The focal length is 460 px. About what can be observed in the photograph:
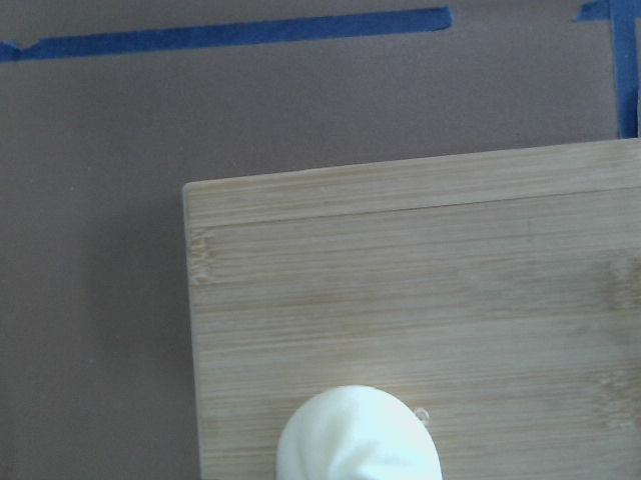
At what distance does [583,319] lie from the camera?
0.176m

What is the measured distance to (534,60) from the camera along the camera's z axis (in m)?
0.199

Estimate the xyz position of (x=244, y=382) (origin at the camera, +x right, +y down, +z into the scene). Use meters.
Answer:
(-0.030, 0.057, 0.182)

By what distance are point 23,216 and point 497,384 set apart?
0.215m

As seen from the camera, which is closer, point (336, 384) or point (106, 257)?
point (336, 384)

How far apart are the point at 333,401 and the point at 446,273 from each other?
6.5cm

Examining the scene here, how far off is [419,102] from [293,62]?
0.058 meters

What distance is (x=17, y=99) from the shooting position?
8.33 inches

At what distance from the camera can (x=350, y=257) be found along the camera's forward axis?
182 mm

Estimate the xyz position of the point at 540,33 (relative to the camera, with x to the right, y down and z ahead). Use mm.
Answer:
(94, -89, 199)

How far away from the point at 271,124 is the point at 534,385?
151 mm

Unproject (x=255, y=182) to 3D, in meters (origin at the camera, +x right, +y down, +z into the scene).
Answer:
(-0.027, -0.023, 0.187)

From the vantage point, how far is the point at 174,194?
0.205 metres

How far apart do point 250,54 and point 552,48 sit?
0.131m

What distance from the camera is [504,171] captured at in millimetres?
181

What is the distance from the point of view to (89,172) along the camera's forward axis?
8.19 inches

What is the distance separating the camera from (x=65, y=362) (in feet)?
0.671

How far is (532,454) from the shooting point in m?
0.175

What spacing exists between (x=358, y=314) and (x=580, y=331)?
0.277 feet

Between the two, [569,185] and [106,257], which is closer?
[569,185]
